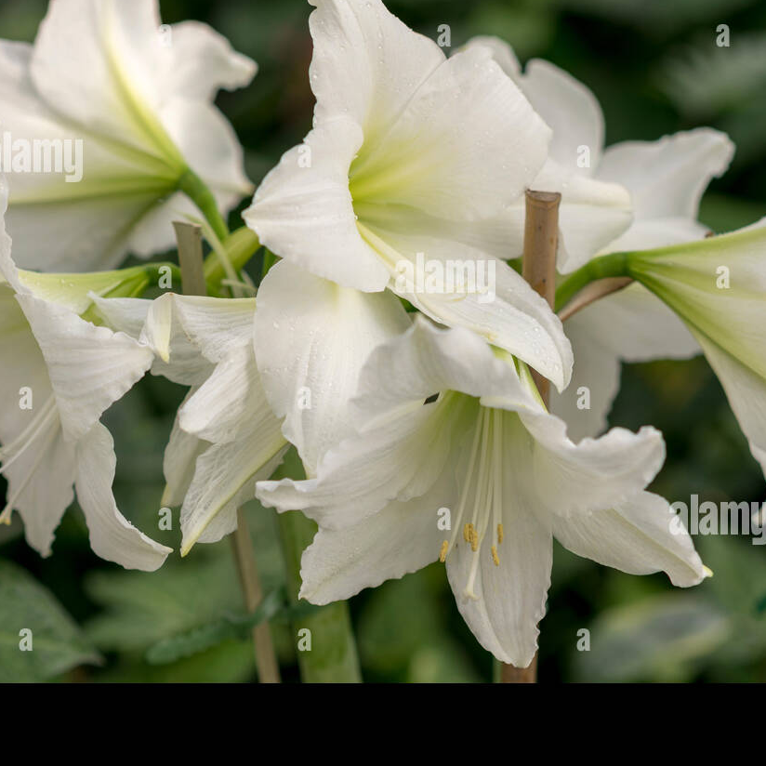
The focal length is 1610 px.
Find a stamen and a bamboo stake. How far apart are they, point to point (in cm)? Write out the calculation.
Stamen: pixel (469, 472), depth ≈ 67.3 cm
Bamboo stake: pixel (543, 287), depth ≈ 67.3 cm
Gap across the image ≈ 8.3 cm
Depth gap = 67.3 − 67.3 = 0.0 cm
Straight-line distance = √(gap across the image² + depth gap²) = √(8.3² + 0.0²) = 8.3 cm
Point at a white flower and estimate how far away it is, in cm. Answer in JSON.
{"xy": [10, 348], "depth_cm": 73.0}
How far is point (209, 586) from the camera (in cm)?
113.0
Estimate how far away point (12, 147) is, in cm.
74.5
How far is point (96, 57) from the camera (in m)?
0.760
